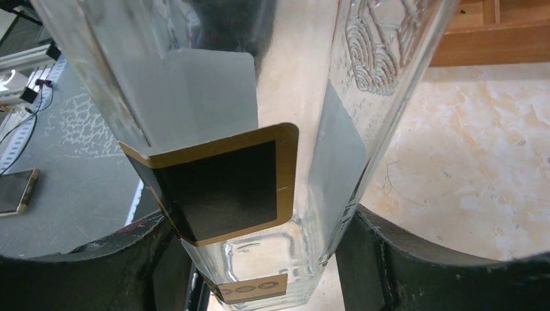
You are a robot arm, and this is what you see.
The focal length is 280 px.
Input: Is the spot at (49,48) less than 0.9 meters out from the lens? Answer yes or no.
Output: yes
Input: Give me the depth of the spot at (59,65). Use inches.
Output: 24.8 inches
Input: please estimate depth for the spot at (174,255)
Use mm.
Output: 98 millimeters
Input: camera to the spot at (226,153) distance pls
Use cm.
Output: 6.6 centimeters
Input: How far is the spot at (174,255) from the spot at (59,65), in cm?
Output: 74.1 centimeters
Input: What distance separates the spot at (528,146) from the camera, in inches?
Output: 9.8 inches
